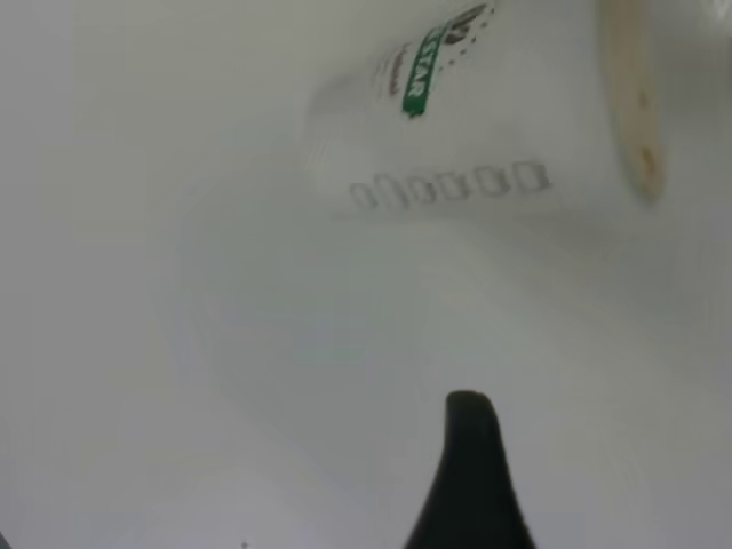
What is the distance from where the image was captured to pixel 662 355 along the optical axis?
1.017 ft

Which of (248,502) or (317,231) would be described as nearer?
(317,231)

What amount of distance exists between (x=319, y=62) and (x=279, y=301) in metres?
0.126

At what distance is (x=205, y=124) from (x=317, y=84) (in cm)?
6.9

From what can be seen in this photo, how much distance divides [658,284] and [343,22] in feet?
0.598

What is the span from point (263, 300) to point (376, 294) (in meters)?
0.067

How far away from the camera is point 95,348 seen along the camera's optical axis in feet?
1.434

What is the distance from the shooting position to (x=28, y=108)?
0.405 m

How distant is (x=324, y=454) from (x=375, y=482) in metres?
0.033

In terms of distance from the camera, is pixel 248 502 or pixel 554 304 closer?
pixel 554 304

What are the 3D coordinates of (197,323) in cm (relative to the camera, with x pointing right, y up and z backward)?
(-10.1, -2.3, -40.2)

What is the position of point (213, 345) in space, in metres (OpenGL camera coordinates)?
(-0.092, -0.036, -0.402)

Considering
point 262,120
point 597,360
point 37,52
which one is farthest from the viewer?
point 37,52

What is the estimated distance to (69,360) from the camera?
1.470 feet

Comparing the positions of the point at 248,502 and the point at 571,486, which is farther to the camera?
the point at 248,502

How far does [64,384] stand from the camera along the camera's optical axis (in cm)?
45.6

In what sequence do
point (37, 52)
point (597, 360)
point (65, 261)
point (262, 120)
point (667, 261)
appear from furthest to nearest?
point (65, 261) → point (37, 52) → point (262, 120) → point (597, 360) → point (667, 261)

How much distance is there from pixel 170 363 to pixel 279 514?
0.110 meters

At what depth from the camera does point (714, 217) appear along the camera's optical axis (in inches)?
11.33

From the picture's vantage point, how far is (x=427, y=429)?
36.4cm

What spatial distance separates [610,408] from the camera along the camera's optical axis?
0.325 m

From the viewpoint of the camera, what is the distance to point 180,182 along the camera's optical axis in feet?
1.247

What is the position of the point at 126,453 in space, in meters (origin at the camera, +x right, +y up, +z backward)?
(-0.158, -0.109, -0.452)
